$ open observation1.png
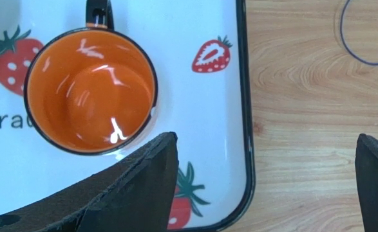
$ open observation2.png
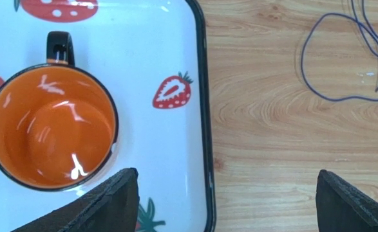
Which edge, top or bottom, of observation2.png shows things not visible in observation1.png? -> Top.
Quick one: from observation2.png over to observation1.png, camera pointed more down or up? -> Down.
